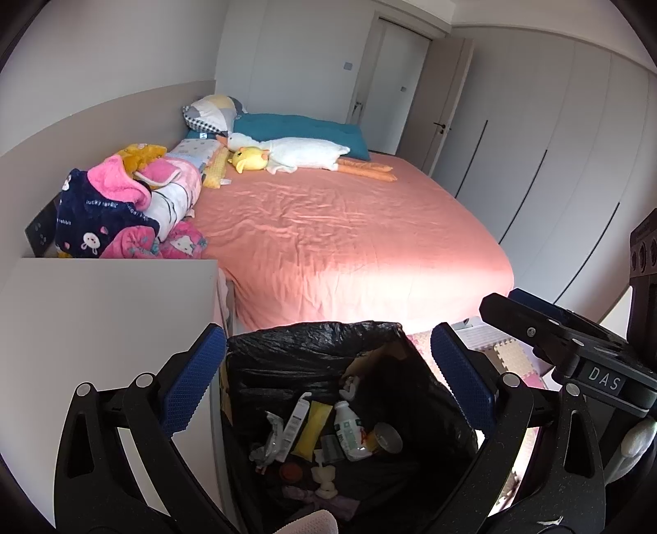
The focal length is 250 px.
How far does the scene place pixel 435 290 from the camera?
39.58 inches

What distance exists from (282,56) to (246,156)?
5.646 ft

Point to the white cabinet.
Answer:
[103,321]

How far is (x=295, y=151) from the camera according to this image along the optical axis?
139.7cm

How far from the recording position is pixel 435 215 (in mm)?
1338

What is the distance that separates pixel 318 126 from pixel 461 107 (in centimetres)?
164.6

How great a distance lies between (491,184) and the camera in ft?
6.003

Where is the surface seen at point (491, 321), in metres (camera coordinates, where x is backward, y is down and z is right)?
(-0.125, 0.035, 0.096)

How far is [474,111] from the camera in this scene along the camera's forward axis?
6.174ft

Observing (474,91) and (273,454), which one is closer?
(273,454)

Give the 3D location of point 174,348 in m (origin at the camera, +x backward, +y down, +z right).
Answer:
(-0.236, 0.099, -0.176)

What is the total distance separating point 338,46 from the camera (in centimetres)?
201.8

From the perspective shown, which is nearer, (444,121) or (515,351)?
(515,351)

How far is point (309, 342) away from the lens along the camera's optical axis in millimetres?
415

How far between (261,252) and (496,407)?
0.814 m

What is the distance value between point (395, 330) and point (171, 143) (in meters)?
1.557

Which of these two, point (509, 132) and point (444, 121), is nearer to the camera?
point (509, 132)

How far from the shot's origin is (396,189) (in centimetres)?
151.1
